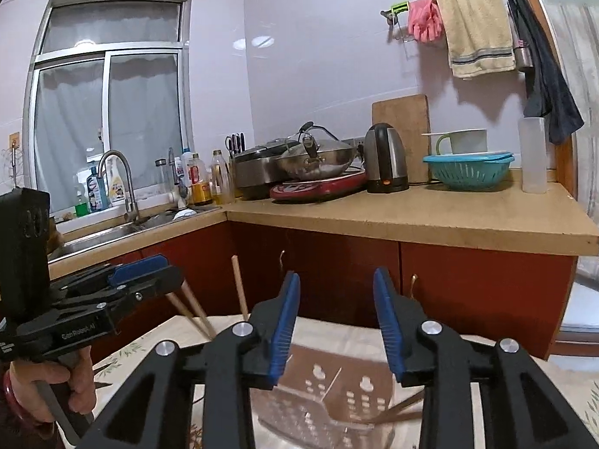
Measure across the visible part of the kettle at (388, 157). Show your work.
Actual size ≈ 13.1 cm
Edge pixels: (365, 159), (404, 156)
Size in the image = √((404 − 365)² + (159 − 156)²) = 39 px
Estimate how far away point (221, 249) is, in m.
0.963
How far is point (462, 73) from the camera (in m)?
0.759
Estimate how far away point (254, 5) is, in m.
1.391
